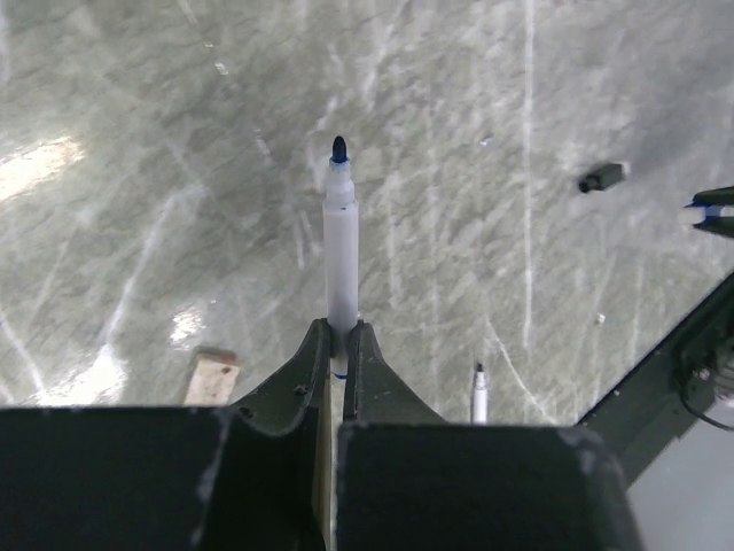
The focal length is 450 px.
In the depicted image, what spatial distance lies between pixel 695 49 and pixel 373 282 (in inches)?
12.34

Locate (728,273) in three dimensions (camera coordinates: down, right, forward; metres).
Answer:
(-0.005, 0.356, 0.435)

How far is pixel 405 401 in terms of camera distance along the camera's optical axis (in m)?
0.082

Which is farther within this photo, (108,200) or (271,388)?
(108,200)

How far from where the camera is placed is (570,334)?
346mm

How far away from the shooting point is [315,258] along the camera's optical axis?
0.779 ft

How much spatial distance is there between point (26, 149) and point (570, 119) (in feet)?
0.986

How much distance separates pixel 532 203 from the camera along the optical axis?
0.298 m

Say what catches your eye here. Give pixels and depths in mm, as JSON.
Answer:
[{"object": "white pen", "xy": [341, 246], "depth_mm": 118}]

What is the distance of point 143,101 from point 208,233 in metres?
0.061

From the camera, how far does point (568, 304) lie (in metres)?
0.337

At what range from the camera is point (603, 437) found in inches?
15.50

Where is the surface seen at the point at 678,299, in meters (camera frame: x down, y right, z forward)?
(0.019, 0.284, 0.404)

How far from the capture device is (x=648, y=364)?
1.321 feet

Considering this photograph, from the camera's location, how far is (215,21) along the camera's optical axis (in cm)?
19.2

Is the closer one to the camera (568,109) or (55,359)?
(55,359)

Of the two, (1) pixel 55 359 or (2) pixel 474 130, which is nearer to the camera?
(1) pixel 55 359

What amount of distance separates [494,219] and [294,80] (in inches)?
5.86
